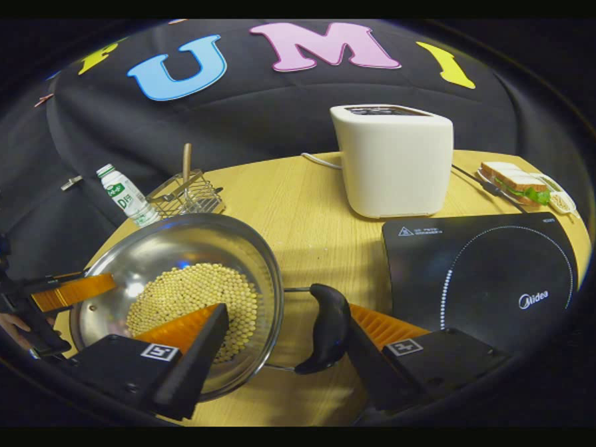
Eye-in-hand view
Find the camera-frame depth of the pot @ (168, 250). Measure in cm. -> 20.9 centimeters
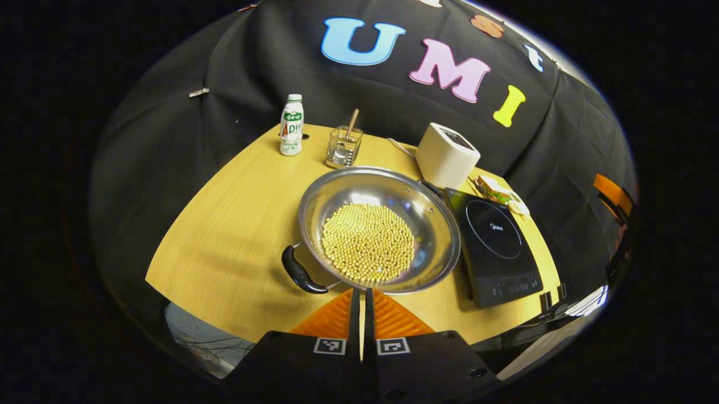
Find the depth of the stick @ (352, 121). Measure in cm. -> 49.1 centimeters
